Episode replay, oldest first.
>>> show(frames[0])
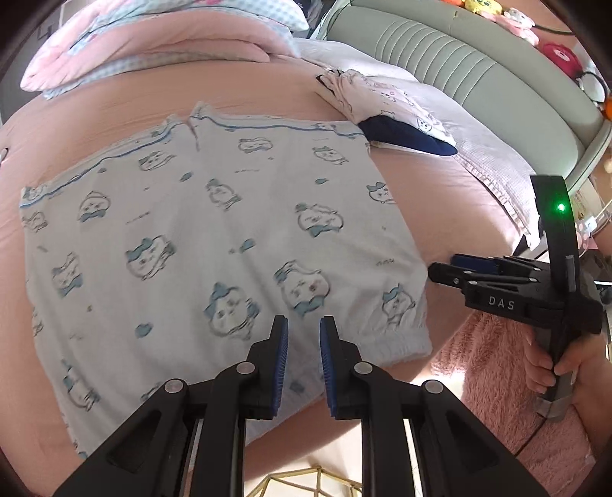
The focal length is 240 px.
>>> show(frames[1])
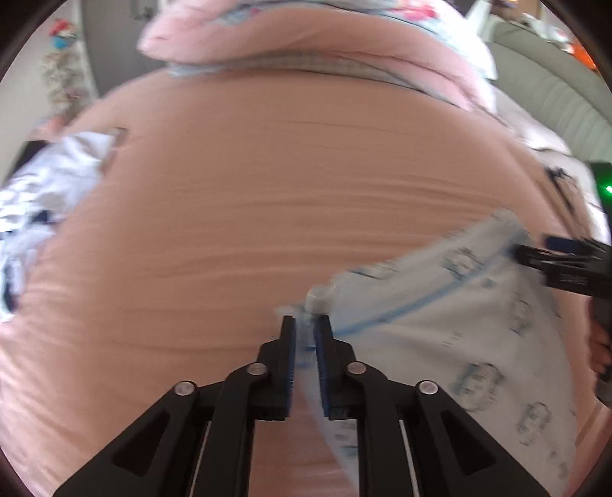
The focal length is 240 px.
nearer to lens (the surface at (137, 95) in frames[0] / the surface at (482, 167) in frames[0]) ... the surface at (137, 95) in frames[0]
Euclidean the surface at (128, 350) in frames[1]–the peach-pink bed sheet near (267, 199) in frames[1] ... 141 mm
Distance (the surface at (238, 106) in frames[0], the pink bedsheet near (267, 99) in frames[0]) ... 64 mm
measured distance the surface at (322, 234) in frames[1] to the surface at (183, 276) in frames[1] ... 93 mm
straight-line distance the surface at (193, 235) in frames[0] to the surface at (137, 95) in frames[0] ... 422 mm
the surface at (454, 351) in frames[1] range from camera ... 124 mm
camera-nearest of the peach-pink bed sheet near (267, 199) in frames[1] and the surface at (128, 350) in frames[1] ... the surface at (128, 350) in frames[1]
